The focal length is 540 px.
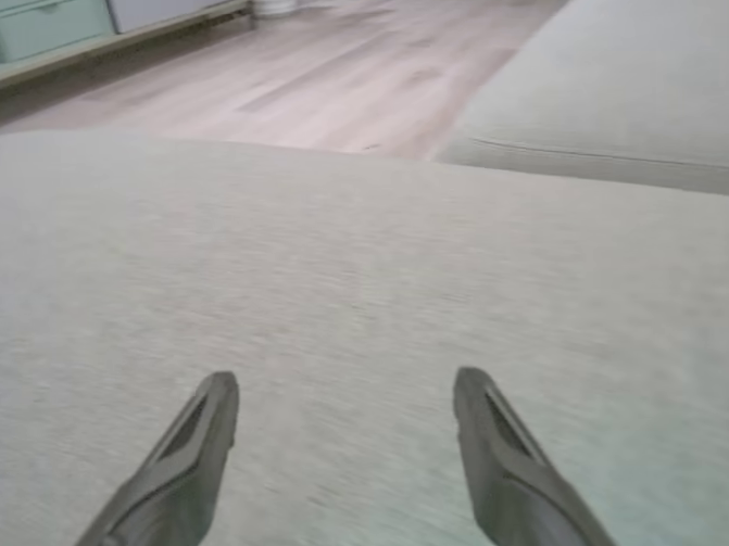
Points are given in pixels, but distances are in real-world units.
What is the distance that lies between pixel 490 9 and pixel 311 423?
3.198 metres

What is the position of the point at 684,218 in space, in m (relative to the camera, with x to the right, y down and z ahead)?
(0.151, -0.025, 0.264)

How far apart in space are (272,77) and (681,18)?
5.478 feet

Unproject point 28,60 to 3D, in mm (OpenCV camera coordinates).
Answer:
(-1170, -742, 1894)

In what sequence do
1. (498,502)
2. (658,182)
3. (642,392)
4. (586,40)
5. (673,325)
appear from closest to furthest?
(498,502) → (642,392) → (673,325) → (658,182) → (586,40)

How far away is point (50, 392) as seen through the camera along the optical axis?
18.1 cm

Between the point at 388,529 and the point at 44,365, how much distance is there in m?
0.146

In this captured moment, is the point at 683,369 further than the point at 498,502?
Yes

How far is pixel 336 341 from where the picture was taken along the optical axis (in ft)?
0.625

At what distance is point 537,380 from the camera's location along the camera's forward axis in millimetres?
169

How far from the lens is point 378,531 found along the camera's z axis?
0.129 meters

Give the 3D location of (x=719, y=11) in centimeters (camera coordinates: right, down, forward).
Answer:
(42.5, -31.2, 69.4)

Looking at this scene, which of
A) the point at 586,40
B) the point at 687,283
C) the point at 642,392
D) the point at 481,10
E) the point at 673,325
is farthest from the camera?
the point at 481,10

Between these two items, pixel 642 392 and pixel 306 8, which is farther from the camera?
pixel 306 8

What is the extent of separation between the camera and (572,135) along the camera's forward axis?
47.9cm

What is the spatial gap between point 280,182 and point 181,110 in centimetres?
168.3

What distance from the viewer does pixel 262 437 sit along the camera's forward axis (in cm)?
15.6

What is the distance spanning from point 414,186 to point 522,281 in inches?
4.55

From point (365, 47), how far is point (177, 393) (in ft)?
8.010

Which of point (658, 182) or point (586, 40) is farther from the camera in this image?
point (586, 40)

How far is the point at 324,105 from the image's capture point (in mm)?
1770

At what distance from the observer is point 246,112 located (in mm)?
1770

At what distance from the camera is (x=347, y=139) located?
150.1 centimetres
